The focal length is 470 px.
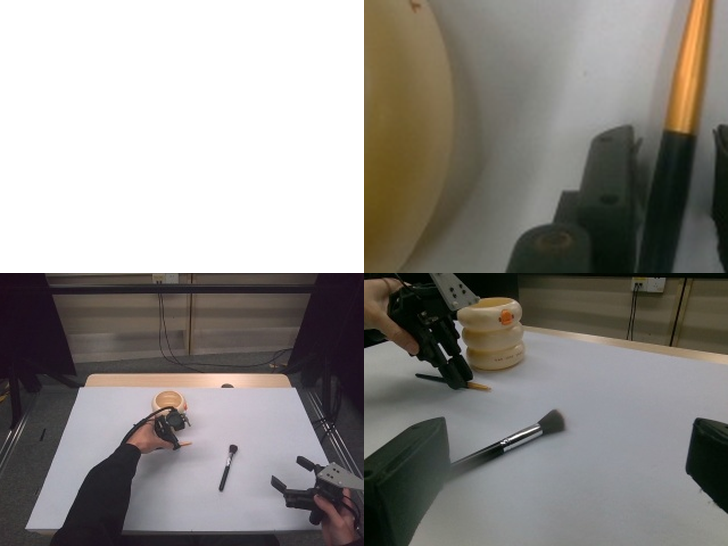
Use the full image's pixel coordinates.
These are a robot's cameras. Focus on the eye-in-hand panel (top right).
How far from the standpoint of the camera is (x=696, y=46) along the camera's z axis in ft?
0.33

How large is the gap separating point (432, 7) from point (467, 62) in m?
0.02

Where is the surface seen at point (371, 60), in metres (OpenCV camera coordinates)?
(-0.029, -0.013, 0.088)

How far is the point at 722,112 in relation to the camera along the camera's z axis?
103mm

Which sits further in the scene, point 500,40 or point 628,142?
point 500,40

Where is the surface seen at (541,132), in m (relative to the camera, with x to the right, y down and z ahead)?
(-0.001, -0.001, 0.111)

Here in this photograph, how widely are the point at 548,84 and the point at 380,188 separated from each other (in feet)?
0.14

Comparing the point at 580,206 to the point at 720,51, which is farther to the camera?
the point at 720,51

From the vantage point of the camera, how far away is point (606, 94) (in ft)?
0.36

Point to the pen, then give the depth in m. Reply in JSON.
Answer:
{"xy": [689, 55], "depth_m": 0.101}

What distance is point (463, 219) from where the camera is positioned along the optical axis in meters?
0.11

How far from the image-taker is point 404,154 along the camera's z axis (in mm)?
97

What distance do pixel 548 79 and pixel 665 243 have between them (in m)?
0.05

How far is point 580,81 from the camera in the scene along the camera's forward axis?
0.11 meters

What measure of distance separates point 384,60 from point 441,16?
0.099 feet

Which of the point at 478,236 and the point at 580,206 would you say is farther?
the point at 478,236

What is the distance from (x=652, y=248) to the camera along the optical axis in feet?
0.31

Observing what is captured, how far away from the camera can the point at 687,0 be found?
0.346 feet
